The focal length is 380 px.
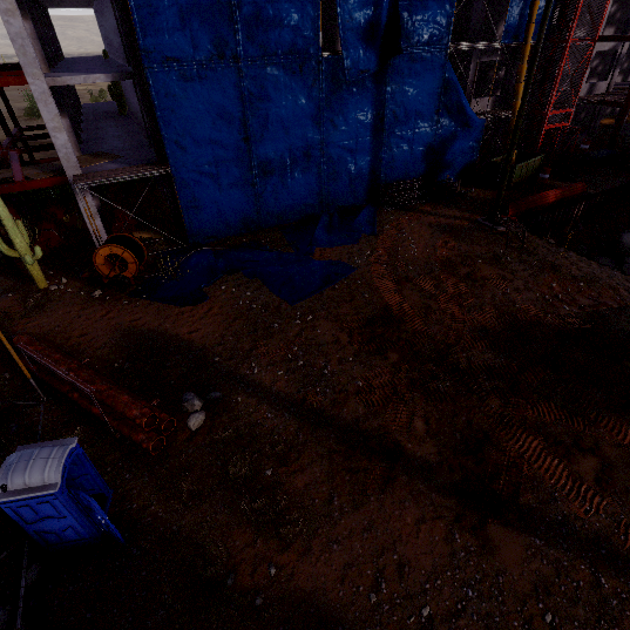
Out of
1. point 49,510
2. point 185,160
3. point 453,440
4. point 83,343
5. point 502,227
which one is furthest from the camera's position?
point 502,227

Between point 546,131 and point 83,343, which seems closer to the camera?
point 83,343

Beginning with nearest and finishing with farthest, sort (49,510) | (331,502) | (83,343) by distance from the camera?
(49,510) < (331,502) < (83,343)

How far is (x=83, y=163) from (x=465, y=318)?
1929 cm

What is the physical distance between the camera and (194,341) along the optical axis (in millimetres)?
13661

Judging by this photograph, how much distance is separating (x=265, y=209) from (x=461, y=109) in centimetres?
1341

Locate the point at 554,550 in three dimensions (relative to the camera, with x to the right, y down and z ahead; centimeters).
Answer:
(500, 489, 803)

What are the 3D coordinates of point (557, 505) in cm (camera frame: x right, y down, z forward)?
(556, 432, 877)

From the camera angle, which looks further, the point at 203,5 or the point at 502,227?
the point at 502,227

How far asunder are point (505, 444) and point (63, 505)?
10202 mm

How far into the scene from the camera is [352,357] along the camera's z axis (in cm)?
1285

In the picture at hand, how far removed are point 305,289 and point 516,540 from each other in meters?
10.9

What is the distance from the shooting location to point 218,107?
16611 mm

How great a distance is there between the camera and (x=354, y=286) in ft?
52.8

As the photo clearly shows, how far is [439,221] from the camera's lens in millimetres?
21014

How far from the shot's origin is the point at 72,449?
785 centimetres

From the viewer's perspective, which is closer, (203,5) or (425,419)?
(425,419)

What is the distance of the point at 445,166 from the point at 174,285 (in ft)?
61.6

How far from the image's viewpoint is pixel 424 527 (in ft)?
27.8

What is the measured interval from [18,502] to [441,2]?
25.6m

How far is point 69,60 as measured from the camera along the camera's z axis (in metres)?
28.6

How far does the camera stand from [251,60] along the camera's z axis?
53.1ft

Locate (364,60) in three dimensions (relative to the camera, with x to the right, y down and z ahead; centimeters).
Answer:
(245, -1255, 1792)
